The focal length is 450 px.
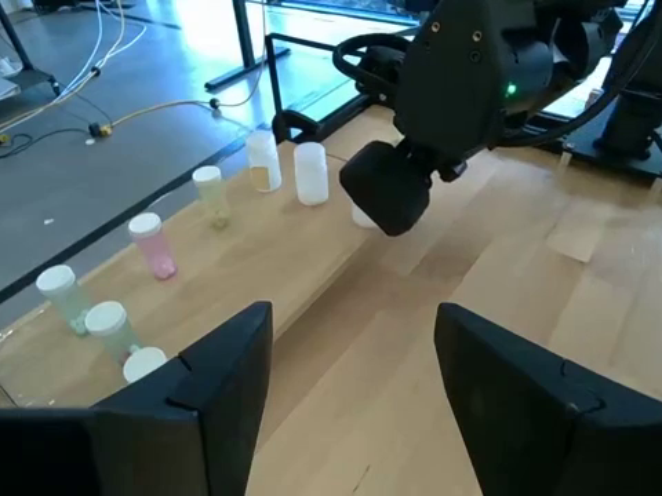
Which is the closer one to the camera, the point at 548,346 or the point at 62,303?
the point at 62,303

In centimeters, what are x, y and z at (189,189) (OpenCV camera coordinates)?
(-66.9, -27.6, 208.2)

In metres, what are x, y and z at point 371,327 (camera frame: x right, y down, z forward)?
(0.037, 0.074, 0.419)

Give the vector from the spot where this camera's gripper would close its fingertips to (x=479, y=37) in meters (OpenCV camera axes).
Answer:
(0.066, -0.122, 0.109)

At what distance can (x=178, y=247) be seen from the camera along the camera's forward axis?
0.44 m

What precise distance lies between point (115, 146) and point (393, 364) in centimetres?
246.5

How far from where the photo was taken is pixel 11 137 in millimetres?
2549

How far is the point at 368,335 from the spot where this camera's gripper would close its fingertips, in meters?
0.31

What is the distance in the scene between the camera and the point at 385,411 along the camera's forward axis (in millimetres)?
357

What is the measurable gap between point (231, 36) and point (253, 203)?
3.56 metres

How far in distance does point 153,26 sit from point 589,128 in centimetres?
415.9

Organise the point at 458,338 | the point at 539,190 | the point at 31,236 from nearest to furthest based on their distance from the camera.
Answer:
the point at 458,338
the point at 539,190
the point at 31,236

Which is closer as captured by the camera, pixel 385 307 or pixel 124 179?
pixel 385 307

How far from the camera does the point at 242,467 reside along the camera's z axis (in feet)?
0.27

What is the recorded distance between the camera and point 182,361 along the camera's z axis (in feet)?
0.24

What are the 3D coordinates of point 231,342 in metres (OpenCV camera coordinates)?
(-0.019, 0.017, 0.082)

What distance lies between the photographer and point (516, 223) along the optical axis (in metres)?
0.52

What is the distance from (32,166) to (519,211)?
2.57 metres

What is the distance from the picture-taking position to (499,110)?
0.23 meters

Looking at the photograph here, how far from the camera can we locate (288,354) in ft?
1.31

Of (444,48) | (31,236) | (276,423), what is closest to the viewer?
(444,48)

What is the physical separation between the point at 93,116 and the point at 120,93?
1.059ft

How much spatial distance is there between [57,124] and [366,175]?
2961mm

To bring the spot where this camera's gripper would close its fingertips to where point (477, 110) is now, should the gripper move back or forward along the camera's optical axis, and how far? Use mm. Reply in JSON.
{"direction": "forward", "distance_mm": 121}

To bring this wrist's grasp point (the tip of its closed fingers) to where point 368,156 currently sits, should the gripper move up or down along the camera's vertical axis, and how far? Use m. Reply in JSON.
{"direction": "up", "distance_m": 0.083}

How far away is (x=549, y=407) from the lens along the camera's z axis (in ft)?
0.21

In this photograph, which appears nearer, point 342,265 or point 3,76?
point 342,265
